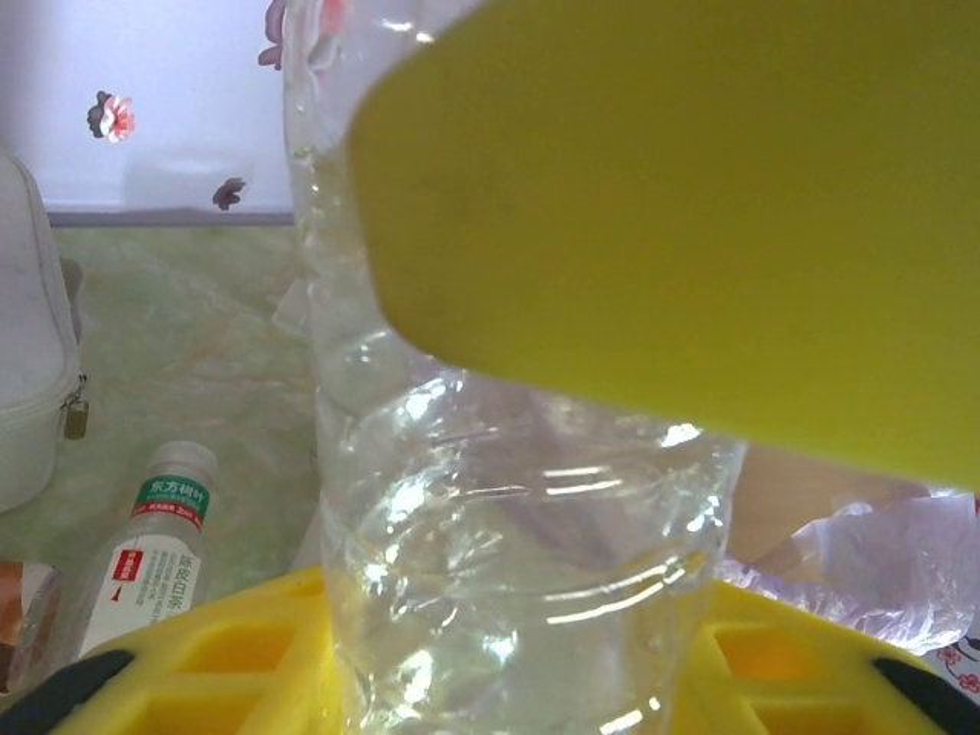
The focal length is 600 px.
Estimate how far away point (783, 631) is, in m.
0.072
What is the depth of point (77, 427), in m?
0.348
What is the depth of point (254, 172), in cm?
65.9
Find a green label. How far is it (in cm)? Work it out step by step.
Position in the image: (164, 493)
Edge pixels: (169, 512), (176, 476)
Size in the image = sqrt((176 - 169)^2 + (512 - 476)^2) = 37 px
Actual size: about 2.3 cm
Distance = focal length * actual size / size in the image = 600 * 2.3 / 37 = 37.3 cm
